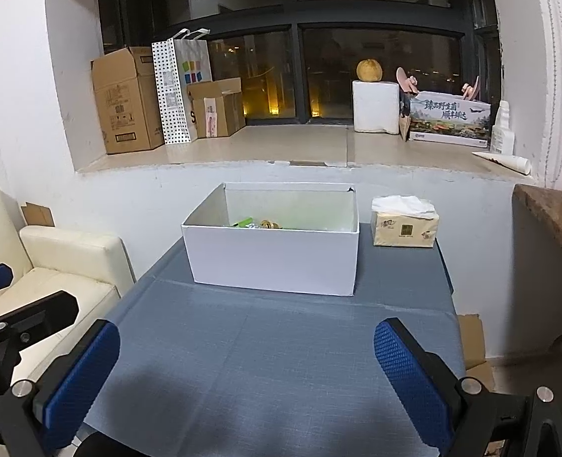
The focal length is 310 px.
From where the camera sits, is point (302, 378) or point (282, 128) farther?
point (282, 128)

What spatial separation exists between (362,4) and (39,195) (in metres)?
1.533

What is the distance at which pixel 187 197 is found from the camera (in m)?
0.849

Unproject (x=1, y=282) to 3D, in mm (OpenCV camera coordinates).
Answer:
(-210, 41, 157)

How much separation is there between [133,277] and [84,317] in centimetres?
28.7

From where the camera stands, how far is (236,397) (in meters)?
0.333

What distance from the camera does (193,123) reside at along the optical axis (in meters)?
1.056

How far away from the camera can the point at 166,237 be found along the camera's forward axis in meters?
0.940

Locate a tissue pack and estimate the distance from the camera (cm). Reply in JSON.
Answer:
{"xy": [404, 224], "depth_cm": 58.2}

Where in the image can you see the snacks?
(258,224)

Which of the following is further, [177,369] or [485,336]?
[485,336]

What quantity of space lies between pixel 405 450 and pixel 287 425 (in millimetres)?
141

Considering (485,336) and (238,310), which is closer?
(238,310)

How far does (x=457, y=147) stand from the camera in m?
0.855

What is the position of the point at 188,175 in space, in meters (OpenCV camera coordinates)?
(-0.253, -0.148, 0.816)

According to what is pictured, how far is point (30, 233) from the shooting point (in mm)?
1024

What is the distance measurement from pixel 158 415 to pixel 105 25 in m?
1.421

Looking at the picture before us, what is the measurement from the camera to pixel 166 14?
1124mm

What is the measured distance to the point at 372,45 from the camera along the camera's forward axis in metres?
1.020
